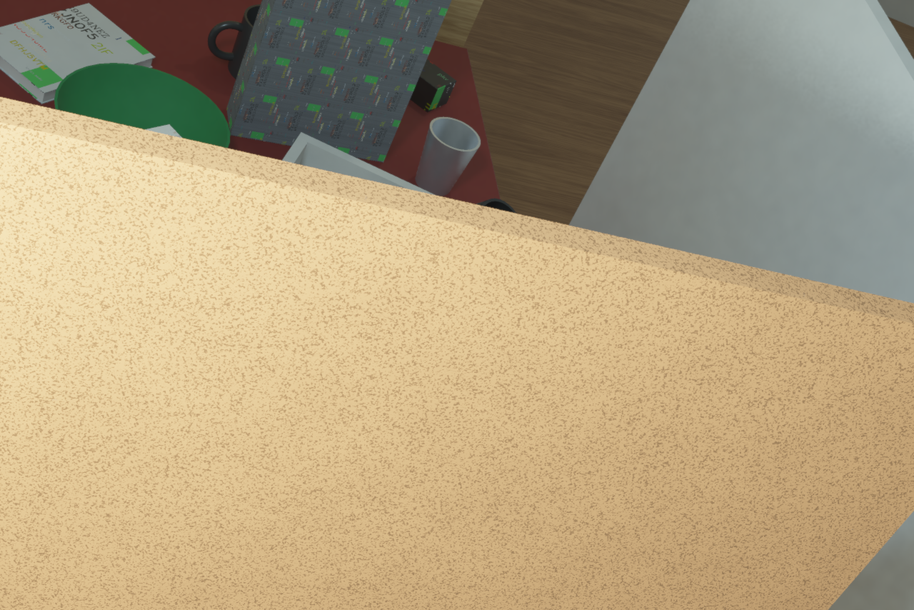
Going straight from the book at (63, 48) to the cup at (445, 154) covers 0.46 m.
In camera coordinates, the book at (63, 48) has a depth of 1.71 m.
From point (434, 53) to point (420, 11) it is 0.38 m.
